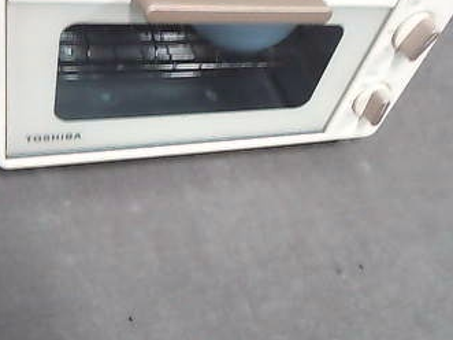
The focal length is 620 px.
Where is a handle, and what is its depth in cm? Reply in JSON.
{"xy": [163, 3], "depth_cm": 37.1}
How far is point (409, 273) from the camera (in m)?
0.57
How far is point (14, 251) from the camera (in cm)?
46.5
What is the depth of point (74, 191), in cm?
51.3
